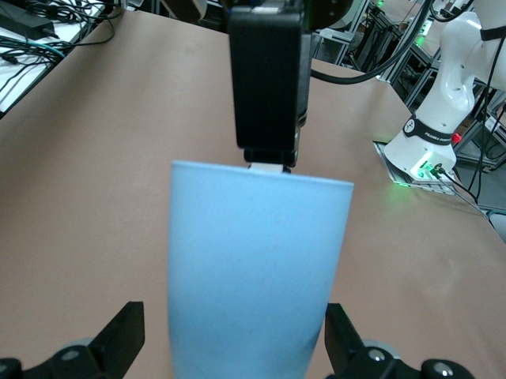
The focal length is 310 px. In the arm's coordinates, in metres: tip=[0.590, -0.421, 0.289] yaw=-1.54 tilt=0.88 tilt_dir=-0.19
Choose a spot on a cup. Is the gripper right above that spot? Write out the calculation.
Cup: at (257, 268)
Spot straight below the gripper: (236, 308)
Gap right in the picture ~ 0.000 m
Gap up in the picture ~ -0.002 m
Picture right, in the arm's axes = (cos(yaw), sin(yaw)) = (cos(-1.54), sin(-1.54)) = (0.031, -1.000)
Picture up, in the arm's axes = (-sin(yaw), cos(yaw)) = (1.000, 0.031)
Move = gap right * picture right + gap up * picture up = 0.000 * (0.031, -1.000) + (-0.002) * (1.000, 0.031) = (-0.002, 0.000) m
Goal = tip + move = (0.590, -0.421) + (-0.002, 0.000) = (0.588, -0.421) m
Length of the move = sqrt((-0.002)**2 + 0.000**2) = 0.002 m
Lined up (within 0.02 m)? 0.002 < 0.02, so yes
